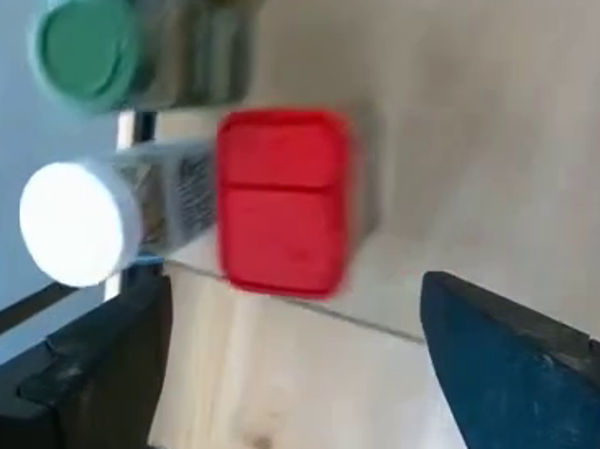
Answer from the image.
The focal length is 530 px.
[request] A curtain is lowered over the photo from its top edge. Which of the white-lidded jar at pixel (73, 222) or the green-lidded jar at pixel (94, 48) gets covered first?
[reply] the green-lidded jar
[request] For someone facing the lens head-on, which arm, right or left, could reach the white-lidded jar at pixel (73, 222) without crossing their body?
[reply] right
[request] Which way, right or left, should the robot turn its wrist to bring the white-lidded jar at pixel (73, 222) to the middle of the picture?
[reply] left
